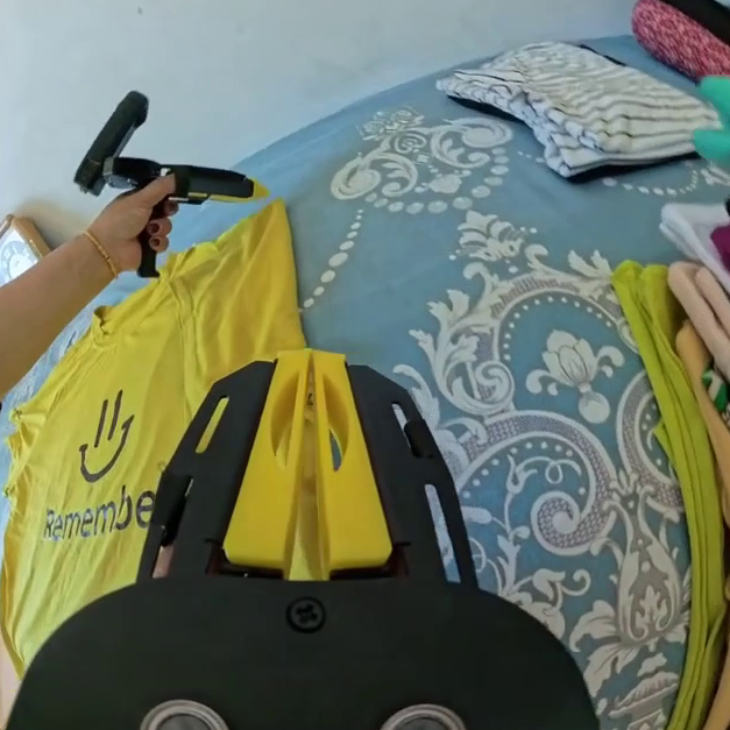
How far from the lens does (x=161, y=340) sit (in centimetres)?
38.6

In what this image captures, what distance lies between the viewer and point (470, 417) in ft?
0.67

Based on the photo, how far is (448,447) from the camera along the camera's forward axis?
20.0cm

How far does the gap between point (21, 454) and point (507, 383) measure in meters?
0.87

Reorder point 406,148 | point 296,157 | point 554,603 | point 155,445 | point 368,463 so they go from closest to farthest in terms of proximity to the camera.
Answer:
point 368,463
point 554,603
point 155,445
point 406,148
point 296,157

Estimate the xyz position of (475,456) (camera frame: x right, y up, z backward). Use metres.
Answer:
(0.068, -0.055, -0.191)

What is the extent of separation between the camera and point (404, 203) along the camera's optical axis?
0.34 m

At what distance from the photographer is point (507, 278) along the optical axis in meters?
0.24

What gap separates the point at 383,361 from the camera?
0.25 m

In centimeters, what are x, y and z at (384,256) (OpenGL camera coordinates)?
(2.1, 10.3, -30.5)

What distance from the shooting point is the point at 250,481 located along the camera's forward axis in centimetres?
6.9

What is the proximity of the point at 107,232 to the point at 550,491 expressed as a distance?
17.17 inches

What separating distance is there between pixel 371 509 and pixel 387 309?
0.22 meters

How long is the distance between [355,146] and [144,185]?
0.33 m

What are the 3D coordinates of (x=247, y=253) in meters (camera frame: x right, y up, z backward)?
(-0.152, 0.149, -0.396)

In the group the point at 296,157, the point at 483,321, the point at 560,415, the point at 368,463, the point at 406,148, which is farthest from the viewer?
the point at 296,157

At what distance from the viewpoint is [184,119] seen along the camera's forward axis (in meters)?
0.53

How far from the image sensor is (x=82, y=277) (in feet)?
0.80

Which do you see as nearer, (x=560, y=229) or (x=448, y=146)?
(x=560, y=229)

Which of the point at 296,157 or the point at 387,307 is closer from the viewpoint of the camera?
the point at 387,307

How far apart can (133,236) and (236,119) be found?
19.34 inches

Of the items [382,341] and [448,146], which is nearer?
[382,341]

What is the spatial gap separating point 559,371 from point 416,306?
0.12m
